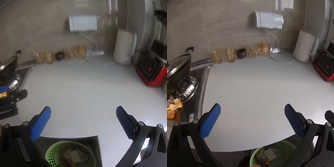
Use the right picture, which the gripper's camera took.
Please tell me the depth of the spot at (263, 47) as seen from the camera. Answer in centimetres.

51.7 centimetres

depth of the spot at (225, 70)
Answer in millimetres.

466 millimetres

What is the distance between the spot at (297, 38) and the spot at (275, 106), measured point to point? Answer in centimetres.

64.0 centimetres

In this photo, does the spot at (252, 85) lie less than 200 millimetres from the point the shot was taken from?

No

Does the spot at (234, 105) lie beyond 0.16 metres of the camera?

Yes

